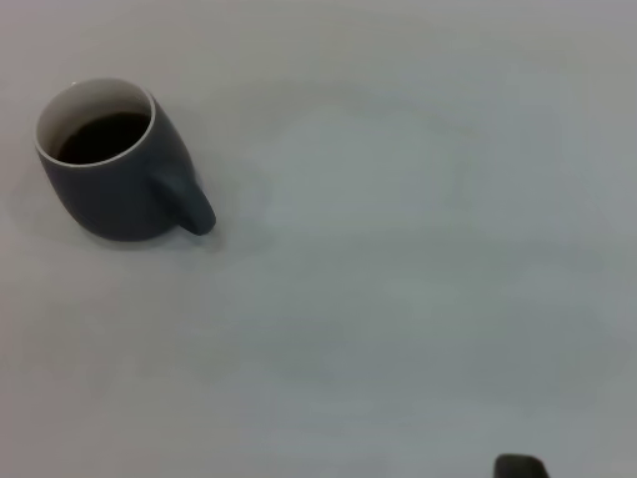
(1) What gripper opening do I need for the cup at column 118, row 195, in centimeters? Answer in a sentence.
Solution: A gripper closing on the cup at column 118, row 195 needs an opening of about 9.0 centimeters.
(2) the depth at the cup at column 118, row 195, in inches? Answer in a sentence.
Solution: The depth of the cup at column 118, row 195 is 19.9 inches.
